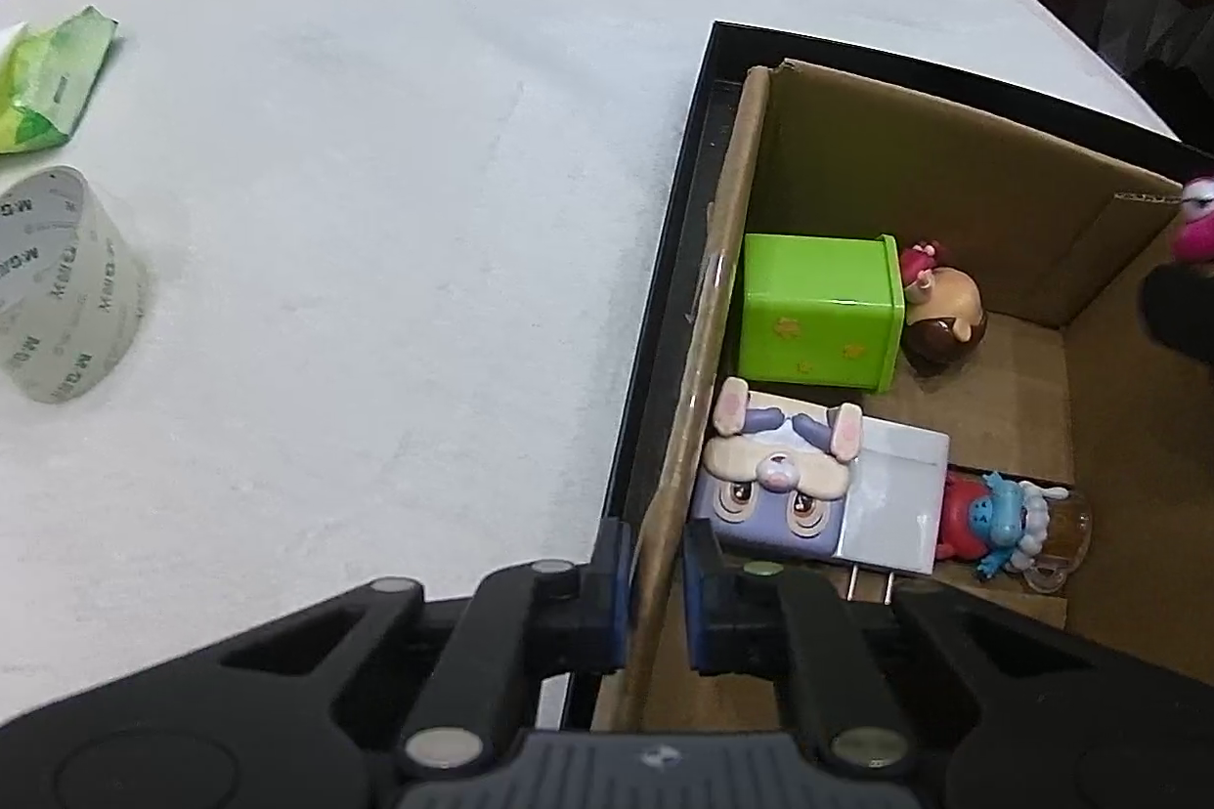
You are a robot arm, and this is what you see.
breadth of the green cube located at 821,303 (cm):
4.8
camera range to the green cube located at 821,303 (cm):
20.7
